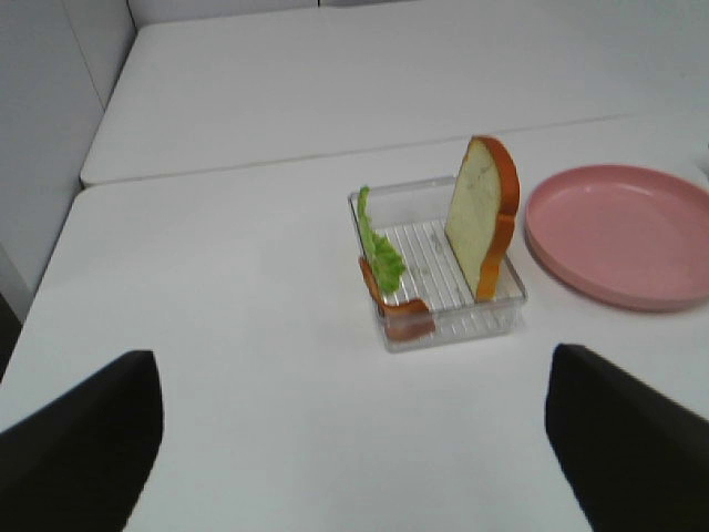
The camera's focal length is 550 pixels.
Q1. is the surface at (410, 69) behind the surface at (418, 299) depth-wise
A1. yes

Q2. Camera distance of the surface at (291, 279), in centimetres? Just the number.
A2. 58.1

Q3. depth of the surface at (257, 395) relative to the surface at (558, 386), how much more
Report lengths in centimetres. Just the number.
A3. 36.1

